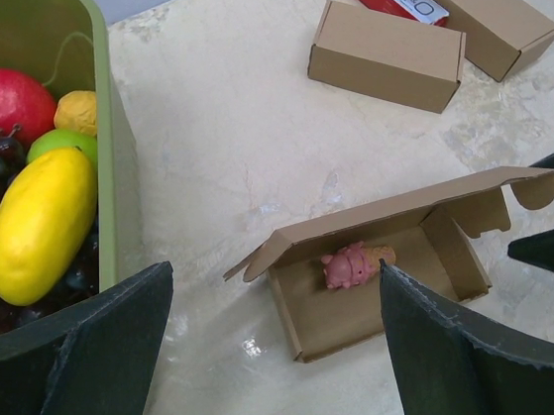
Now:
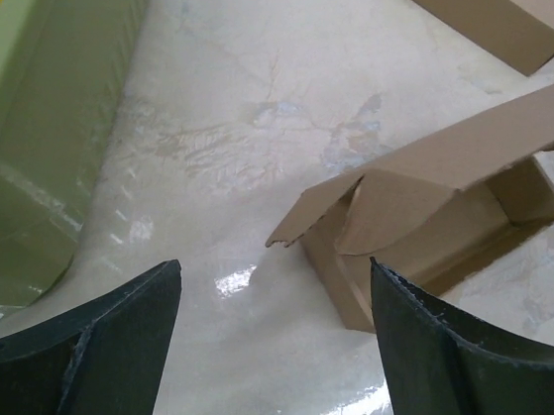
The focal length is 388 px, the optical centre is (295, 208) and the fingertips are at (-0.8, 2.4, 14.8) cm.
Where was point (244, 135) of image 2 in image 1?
[243, 242]
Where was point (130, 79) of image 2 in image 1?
[144, 229]
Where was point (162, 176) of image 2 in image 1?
[193, 297]
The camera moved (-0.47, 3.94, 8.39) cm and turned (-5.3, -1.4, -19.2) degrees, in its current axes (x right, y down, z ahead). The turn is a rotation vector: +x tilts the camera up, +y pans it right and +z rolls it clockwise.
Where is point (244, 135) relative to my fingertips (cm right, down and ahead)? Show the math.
Match in image 1: (243, 242)
Lens distortion: small
Without the rotation = (243, 242) rotated by (5.3, 1.4, 19.2) degrees = (250, 189)
Shift in y = 189 - 135 = 54 px
Pixels from centre = 189 - 208 = -19 px
Depth = (focal length × move down - pixels from centre × move ahead) / shift = (388 × 3.94 - (-19) × 8.39) / 54 = (1528.72 - (-159.41)) / 54 = 1688.13 / 54 = 31.3 cm
Right of the camera = (x - centre x) × depth / focal length = (244 - 295) × 31.3 / 388 = -4.1 cm
Down from the camera = (y - centre y) × depth / focal length = (135 - 208) × 31.3 / 388 = -5.9 cm
Offset = (right, down, depth) - fingertips = (-4.1, -5.9, 31.3) - (-0.8, 2.4, 14.8) = (-3.3, -8.3, 16.5) cm
Would the fingertips close on that exact spot? no
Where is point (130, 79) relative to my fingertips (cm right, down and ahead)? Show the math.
Match in image 1: (144, 229)
Lens distortion: small
Without the rotation = (144, 229) rotated by (5.3, 1.4, 19.2) degrees = (161, 145)
Shift in y = 145 - 79 = 66 px
Pixels from centre = 145 - 208 = -63 px
Depth = (focal length × move down - pixels from centre × move ahead) / shift = (388 × 3.94 - (-63) × 8.39) / 66 = (1528.72 - (-528.57)) / 66 = 2057.29 / 66 = 31.2 cm
Right of the camera ≈ -13.5 cm
Down from the camera ≈ -10.5 cm
Offset = (right, down, depth) - fingertips = (-13.5, -10.5, 31.2) - (-0.8, 2.4, 14.8) = (-12.7, -12.9, 16.4) cm
Would the fingertips close on that exact spot? no
